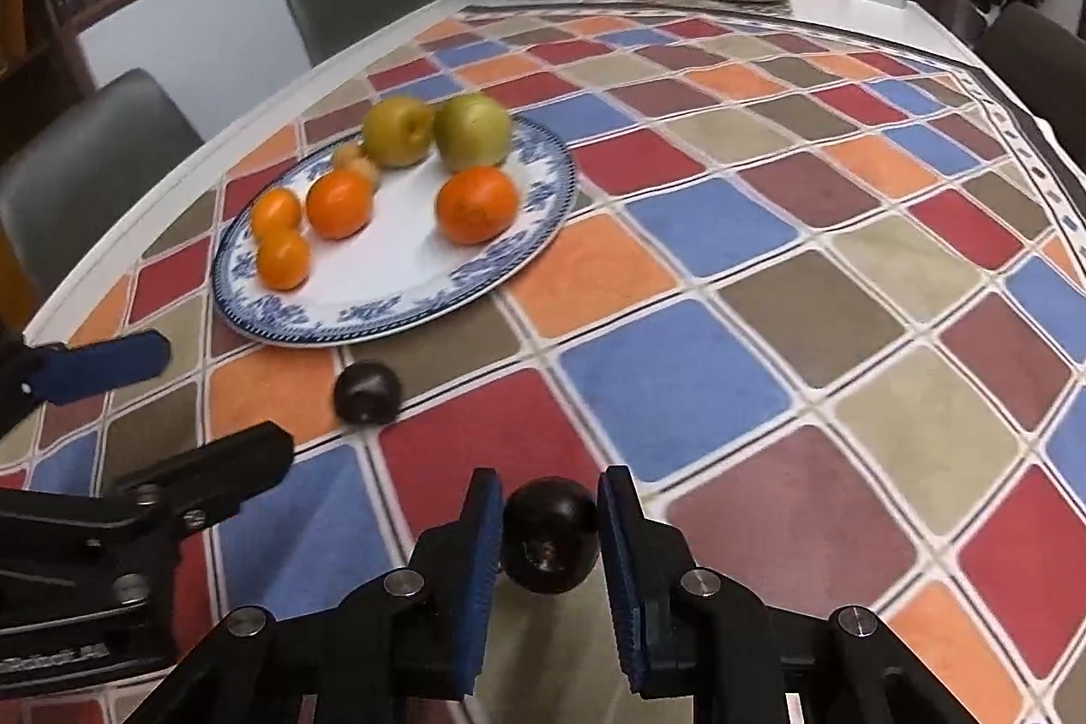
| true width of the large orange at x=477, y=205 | 4.1 centimetres. |
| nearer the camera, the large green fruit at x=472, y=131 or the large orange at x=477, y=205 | The large orange. |
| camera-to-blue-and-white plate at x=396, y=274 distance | 25.3 centimetres. |
